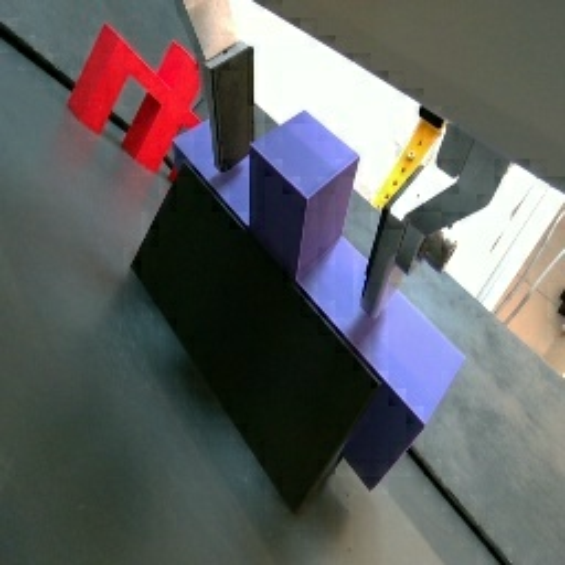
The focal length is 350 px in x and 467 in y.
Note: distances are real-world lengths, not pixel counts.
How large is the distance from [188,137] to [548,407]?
1.340 ft

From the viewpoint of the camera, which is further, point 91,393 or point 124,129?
point 124,129

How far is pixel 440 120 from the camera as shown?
51.7 cm

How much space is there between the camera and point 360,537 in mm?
151

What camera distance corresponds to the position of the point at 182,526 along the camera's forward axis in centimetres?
8.8

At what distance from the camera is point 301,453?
0.424ft

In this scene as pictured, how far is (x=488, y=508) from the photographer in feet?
0.986

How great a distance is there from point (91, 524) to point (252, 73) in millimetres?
132

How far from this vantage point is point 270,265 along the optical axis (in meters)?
0.146

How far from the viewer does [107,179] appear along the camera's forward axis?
0.813ft

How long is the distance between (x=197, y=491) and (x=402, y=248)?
3.23 inches

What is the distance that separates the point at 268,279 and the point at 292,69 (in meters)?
0.656

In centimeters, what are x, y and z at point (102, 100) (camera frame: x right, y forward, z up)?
(-15.8, 31.2, 12.6)

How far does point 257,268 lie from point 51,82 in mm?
320

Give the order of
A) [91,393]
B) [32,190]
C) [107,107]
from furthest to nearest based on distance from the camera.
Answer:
[107,107] > [32,190] > [91,393]

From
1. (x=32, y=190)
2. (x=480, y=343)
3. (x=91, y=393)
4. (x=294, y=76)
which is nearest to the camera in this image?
(x=91, y=393)

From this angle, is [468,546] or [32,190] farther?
[468,546]

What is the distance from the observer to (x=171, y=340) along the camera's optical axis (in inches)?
6.01

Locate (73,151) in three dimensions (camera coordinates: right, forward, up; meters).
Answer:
(-0.141, 0.238, 0.070)

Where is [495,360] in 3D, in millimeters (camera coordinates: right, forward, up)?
(245, 382, -64)

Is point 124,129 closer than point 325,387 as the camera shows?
No

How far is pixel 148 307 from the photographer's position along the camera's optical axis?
15.9 cm

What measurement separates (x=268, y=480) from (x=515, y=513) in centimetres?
28.9
